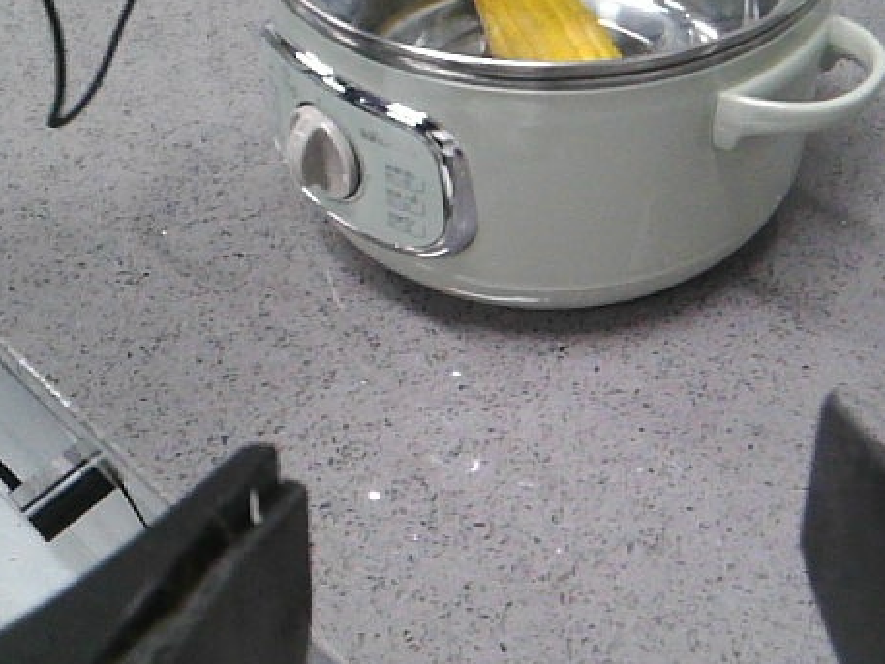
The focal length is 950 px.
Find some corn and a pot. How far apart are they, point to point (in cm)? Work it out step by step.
Corn: pixel (535, 20), depth ≈ 42.7 cm
Pot: pixel (541, 184), depth ≈ 34.6 cm
Gap across the image ≈ 7.9 cm
Depth gap = 42.7 - 34.6 = 8.1 cm
Total distance = sqrt(gap across the image^2 + depth gap^2) = sqrt(7.9^2 + 8.1^2) = 11.3 cm
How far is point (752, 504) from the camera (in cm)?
36.2
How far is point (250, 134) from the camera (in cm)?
51.5
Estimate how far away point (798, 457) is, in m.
0.38
